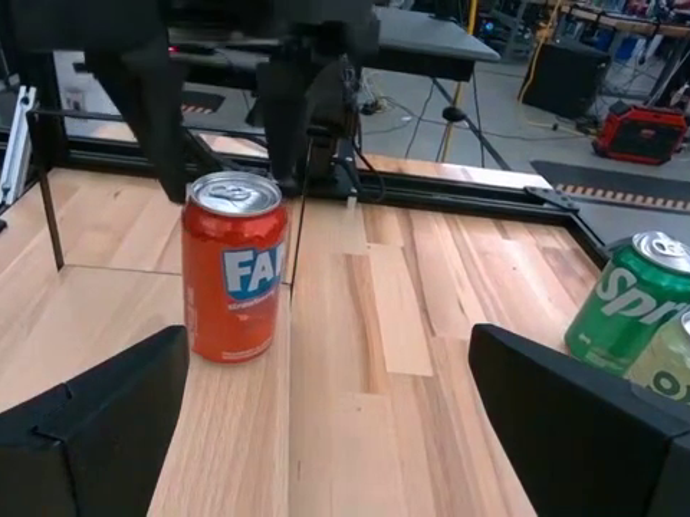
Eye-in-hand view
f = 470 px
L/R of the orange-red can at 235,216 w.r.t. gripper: left
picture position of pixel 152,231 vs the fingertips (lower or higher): higher
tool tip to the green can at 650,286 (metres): 0.37
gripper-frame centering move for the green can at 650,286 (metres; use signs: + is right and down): [0.27, 0.09]
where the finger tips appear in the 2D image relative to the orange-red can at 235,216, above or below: below
